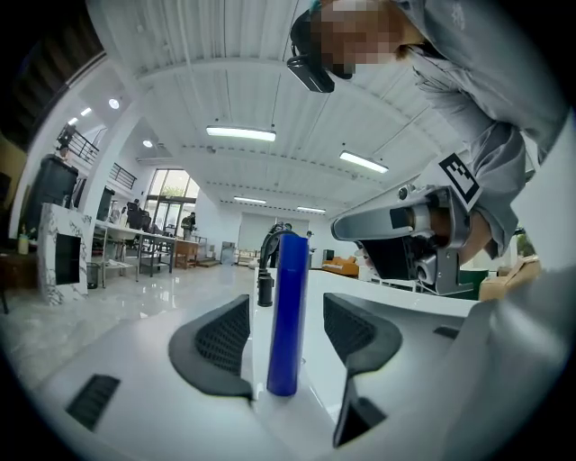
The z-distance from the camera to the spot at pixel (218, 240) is 4.80 m.
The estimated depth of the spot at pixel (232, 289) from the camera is 2.26 m.
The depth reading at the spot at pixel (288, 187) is 4.39 m.
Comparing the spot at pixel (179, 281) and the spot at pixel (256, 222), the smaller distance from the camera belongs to the spot at pixel (179, 281).
